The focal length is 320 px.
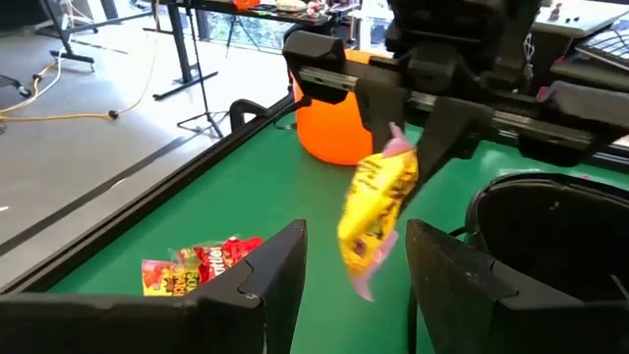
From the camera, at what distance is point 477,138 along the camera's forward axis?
0.17 meters

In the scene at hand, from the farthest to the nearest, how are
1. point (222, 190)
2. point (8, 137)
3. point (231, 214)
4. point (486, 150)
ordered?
point (8, 137), point (486, 150), point (222, 190), point (231, 214)

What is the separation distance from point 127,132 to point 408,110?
2.37 metres

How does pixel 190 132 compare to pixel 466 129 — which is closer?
pixel 466 129

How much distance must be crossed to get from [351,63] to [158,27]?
162.80 inches

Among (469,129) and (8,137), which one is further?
(8,137)

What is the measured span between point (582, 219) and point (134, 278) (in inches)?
16.38

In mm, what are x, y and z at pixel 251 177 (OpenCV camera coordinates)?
(-95, -4, 456)

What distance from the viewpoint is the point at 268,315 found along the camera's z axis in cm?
6.6

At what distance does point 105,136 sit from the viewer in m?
2.07

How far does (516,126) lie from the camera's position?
0.17 m

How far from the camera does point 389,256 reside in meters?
0.35

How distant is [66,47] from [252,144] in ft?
11.40

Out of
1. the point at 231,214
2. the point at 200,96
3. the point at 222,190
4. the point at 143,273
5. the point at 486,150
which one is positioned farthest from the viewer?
the point at 200,96

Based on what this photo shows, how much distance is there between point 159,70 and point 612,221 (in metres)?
3.38

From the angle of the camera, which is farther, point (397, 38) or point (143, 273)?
point (143, 273)

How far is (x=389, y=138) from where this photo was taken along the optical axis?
6.85 inches

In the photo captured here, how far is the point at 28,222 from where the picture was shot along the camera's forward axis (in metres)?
1.46

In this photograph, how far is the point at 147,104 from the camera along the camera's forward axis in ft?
8.02

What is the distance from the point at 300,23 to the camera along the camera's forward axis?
177.4 cm

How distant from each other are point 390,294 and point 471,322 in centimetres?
26.8

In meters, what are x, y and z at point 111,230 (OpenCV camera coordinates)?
(-0.227, 0.056, 0.348)

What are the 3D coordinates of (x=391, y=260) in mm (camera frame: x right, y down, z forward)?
(81, 88, 349)
